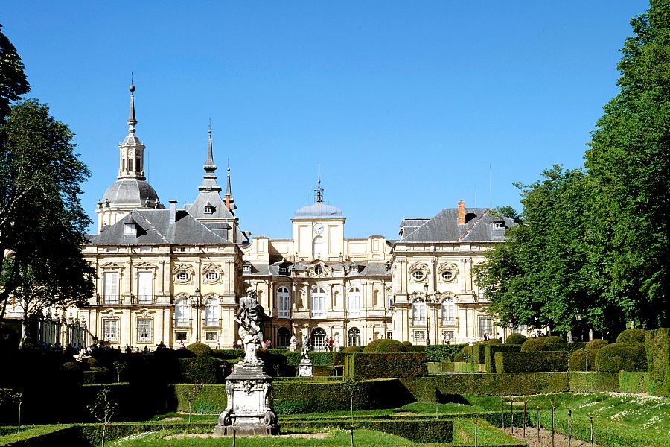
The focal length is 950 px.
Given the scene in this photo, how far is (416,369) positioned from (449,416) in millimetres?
11071

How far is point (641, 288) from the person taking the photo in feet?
109

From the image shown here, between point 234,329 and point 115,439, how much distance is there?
55.8 metres

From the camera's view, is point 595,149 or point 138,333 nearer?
point 595,149

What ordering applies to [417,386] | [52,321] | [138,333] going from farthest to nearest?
[138,333] → [52,321] → [417,386]

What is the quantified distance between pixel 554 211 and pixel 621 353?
17.0 metres

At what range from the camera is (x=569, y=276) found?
149 feet

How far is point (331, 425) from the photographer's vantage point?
24.8 meters

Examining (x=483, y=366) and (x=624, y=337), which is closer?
(x=624, y=337)

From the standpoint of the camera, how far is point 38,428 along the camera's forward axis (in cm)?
2233

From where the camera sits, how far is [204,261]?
79.3 metres

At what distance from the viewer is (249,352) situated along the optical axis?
81.7 ft

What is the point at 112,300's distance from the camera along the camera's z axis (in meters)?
78.4

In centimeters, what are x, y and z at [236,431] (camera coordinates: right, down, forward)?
(-244, 515, 2359)

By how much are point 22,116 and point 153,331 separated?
143 ft

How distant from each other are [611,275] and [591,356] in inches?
170

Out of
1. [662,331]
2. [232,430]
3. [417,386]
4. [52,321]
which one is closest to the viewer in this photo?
[232,430]

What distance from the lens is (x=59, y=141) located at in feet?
125

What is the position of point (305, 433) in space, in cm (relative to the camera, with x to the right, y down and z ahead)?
(-73, 523, 2367)

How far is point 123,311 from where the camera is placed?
78062mm

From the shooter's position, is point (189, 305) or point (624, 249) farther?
point (189, 305)

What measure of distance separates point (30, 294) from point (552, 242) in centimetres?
2610

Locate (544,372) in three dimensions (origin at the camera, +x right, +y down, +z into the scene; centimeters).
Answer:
(836, 596, 3800)
